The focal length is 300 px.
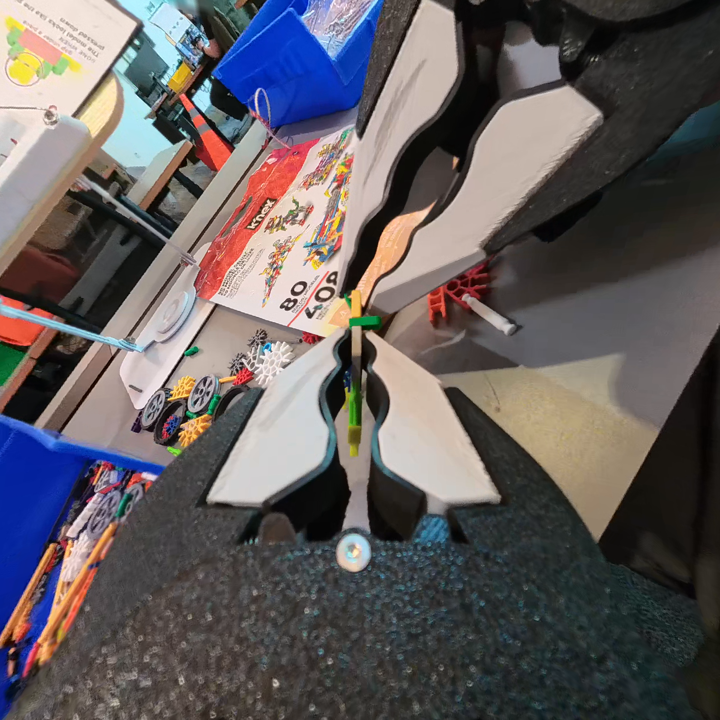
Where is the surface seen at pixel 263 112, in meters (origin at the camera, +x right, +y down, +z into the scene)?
(-0.159, -0.406, 0.496)

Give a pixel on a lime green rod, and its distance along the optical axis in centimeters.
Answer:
(354,413), 13.1 centimeters

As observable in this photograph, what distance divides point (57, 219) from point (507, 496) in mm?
2169

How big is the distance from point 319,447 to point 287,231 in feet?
0.992

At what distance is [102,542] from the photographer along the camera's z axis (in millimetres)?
242

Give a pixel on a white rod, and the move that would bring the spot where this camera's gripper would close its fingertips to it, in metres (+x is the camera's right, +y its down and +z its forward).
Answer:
(492, 317), offset (0.065, -0.006, -0.003)

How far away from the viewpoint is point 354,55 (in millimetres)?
333

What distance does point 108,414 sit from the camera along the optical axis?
0.391 metres

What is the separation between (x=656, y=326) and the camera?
0.116 meters

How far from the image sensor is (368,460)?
160 millimetres

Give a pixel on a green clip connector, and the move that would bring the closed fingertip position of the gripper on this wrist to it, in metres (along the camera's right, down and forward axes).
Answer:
[364,321], offset (0.002, 0.000, -0.026)

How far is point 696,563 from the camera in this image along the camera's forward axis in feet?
0.491

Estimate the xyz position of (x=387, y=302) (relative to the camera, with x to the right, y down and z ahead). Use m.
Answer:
(0.012, -0.025, 0.130)

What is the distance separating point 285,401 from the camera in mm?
90

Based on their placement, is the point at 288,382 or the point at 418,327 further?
the point at 418,327

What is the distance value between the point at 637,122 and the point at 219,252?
1.347ft

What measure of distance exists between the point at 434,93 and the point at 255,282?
0.253m

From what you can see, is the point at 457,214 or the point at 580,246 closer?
the point at 457,214

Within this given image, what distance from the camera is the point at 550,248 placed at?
154mm
